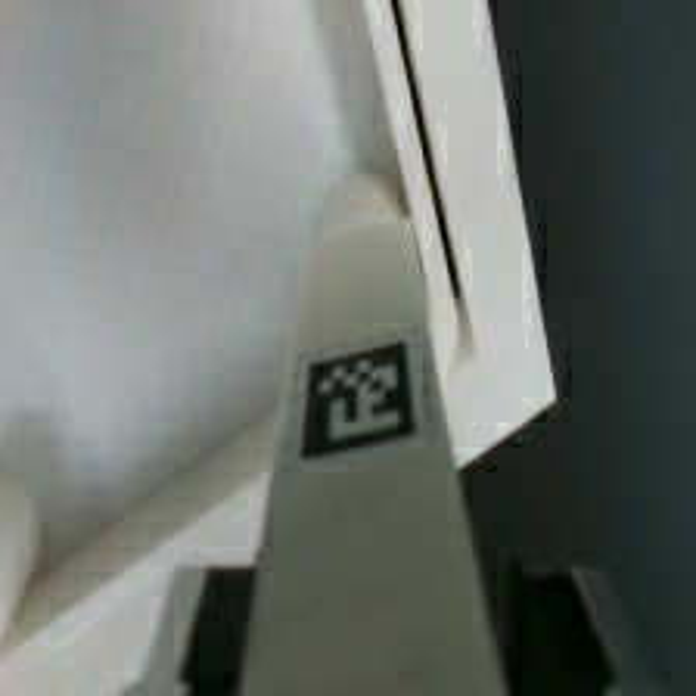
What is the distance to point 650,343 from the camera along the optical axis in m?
0.188

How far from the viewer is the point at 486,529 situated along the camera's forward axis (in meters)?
0.207

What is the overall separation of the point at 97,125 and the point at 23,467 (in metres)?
0.087

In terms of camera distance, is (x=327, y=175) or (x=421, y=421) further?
(x=327, y=175)

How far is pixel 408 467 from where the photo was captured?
7.2 cm

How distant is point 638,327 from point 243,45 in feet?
0.506

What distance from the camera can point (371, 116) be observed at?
16.3cm

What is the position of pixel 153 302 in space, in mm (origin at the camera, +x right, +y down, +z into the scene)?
(-72, -8, 178)

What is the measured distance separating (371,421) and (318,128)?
0.098m

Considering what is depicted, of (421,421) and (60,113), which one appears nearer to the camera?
(421,421)

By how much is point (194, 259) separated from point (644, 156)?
15.9 cm

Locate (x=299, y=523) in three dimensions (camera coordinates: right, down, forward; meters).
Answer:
(-0.007, 0.014, 0.069)

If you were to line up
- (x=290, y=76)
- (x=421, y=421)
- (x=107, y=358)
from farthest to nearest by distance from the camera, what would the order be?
(x=107, y=358)
(x=290, y=76)
(x=421, y=421)

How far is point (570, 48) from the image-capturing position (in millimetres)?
161

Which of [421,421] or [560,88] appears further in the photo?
[560,88]

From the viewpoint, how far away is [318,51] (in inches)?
6.25

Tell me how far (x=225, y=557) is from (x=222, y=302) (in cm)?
5.1

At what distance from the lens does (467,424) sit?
163 millimetres

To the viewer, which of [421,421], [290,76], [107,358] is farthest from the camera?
[107,358]

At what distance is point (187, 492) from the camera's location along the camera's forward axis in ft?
0.608

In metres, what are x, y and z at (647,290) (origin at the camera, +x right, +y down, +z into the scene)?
(0.109, -0.011, 0.183)

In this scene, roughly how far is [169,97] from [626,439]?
186 millimetres

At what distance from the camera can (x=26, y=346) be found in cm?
18.2
